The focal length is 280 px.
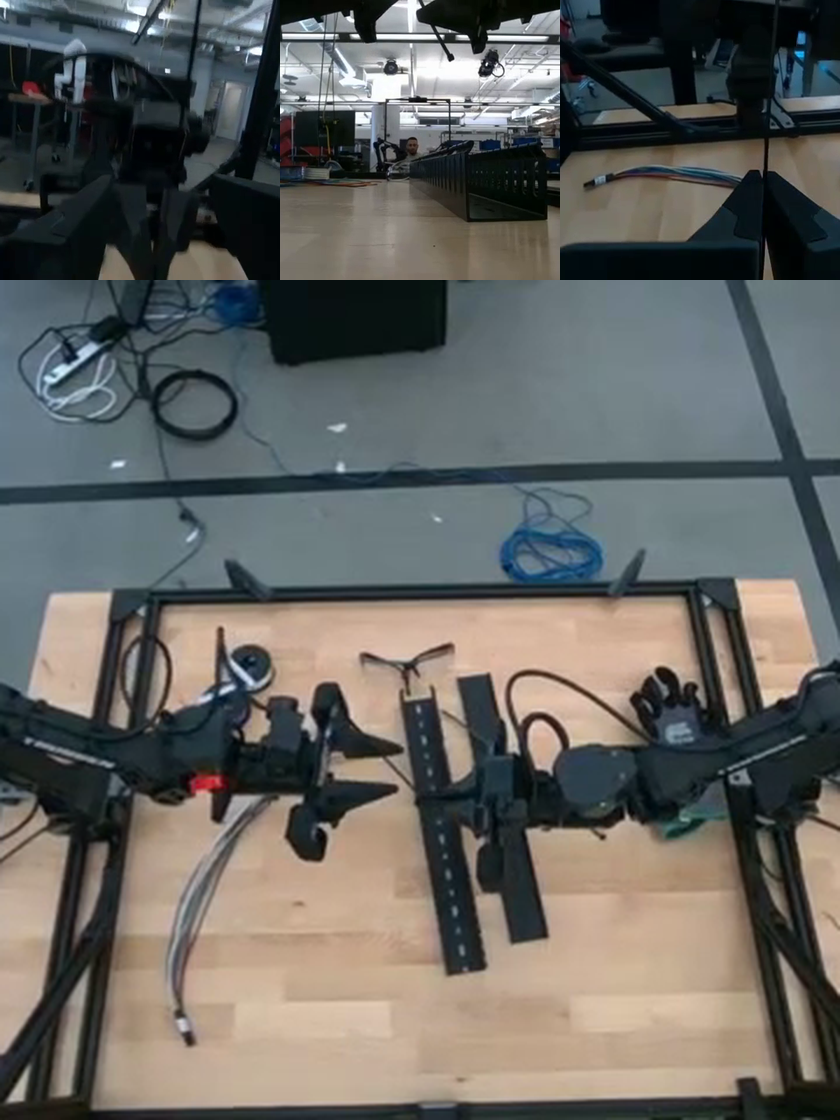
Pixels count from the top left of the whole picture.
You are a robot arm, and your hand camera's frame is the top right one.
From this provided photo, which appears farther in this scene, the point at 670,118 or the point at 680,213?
the point at 670,118

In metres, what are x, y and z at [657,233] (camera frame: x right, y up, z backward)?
(-0.055, -0.125, -0.389)

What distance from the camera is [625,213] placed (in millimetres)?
430

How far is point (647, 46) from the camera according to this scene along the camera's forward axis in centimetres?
91.7

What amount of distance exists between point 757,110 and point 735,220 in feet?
1.624

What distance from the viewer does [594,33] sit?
96.6cm

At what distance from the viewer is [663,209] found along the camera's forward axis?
1.401ft

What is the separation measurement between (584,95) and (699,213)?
113.55 inches

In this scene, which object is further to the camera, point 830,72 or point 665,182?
point 830,72

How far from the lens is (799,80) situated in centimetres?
261.4

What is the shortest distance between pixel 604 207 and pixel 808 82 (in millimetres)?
2147

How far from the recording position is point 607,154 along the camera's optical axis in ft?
1.868

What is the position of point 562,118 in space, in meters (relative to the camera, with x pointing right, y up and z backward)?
(-0.250, 0.040, -0.552)

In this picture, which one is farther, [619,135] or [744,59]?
[619,135]

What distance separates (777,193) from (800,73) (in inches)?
109.43

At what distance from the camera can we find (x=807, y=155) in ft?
1.626

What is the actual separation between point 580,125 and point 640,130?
12.2cm

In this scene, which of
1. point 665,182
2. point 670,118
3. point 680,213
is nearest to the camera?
point 680,213

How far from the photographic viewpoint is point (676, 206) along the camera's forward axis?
1.401 feet

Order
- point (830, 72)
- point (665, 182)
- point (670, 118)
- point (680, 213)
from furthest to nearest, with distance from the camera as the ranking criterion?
1. point (830, 72)
2. point (670, 118)
3. point (665, 182)
4. point (680, 213)

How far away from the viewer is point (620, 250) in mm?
36

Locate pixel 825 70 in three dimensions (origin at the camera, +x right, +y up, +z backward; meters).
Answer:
(1.391, 0.772, -2.959)

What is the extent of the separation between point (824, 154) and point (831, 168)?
41mm
